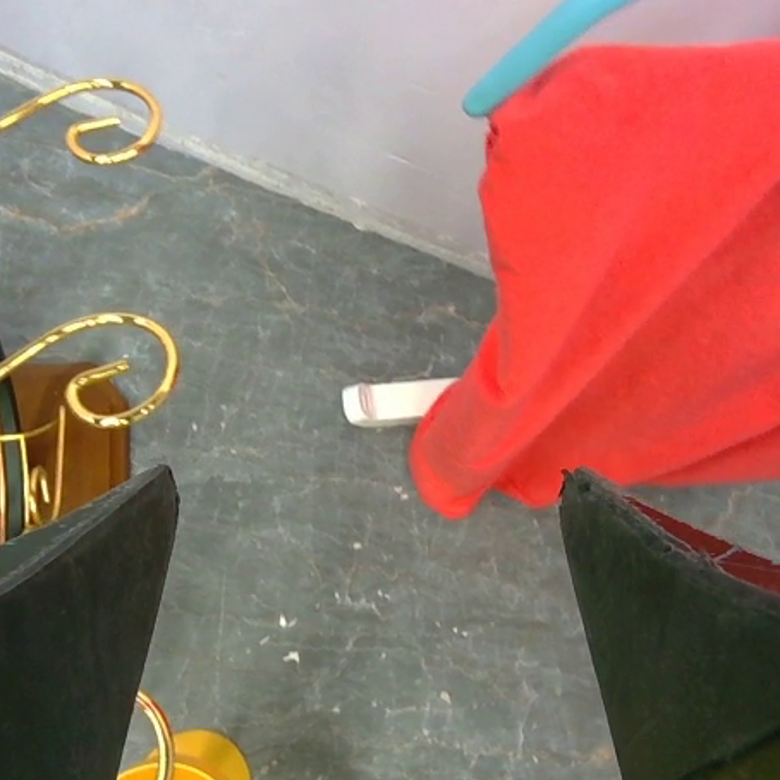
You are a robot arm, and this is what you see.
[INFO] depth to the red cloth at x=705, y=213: 221 millimetres
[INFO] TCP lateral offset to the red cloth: right by 112 millimetres
